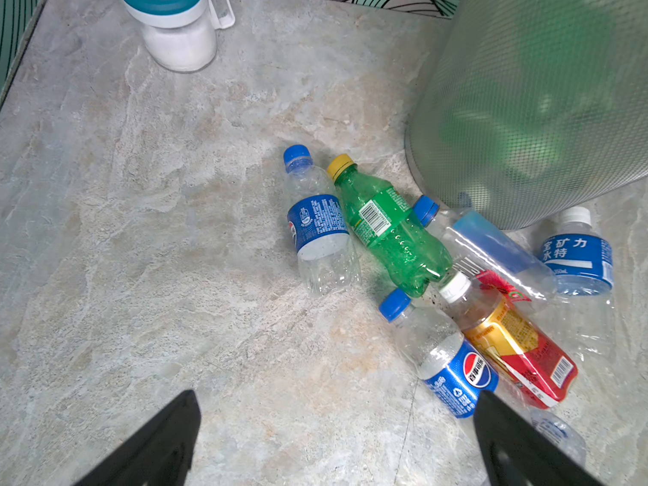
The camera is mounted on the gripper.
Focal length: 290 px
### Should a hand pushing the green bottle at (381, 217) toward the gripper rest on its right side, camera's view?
yes

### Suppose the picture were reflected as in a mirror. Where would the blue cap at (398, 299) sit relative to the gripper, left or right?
left

